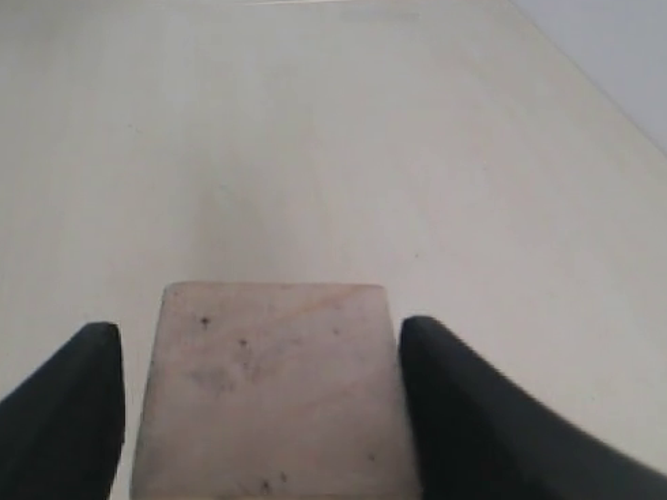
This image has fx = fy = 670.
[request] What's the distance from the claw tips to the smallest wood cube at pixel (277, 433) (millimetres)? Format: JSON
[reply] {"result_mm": 24}
